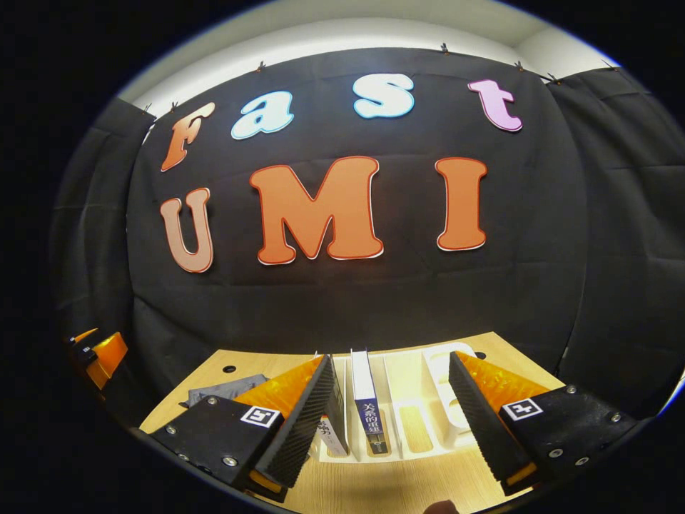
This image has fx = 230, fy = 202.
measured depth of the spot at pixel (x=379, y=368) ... 447 millimetres
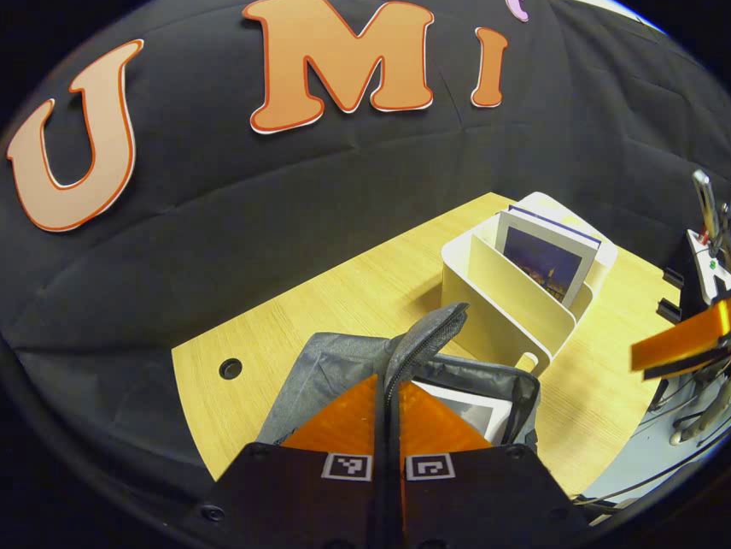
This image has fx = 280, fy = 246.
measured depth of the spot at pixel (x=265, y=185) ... 421 millimetres
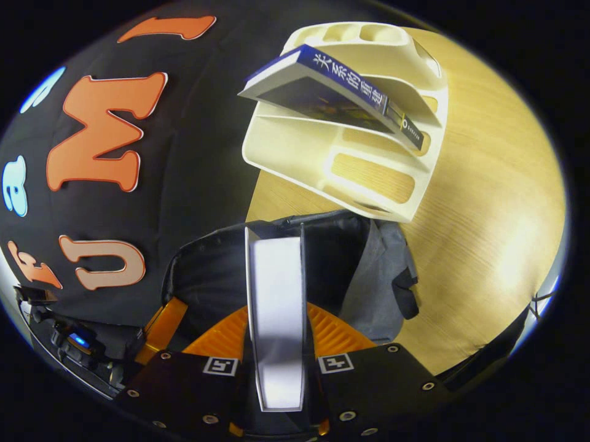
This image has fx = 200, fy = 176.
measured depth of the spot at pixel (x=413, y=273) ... 224 millimetres
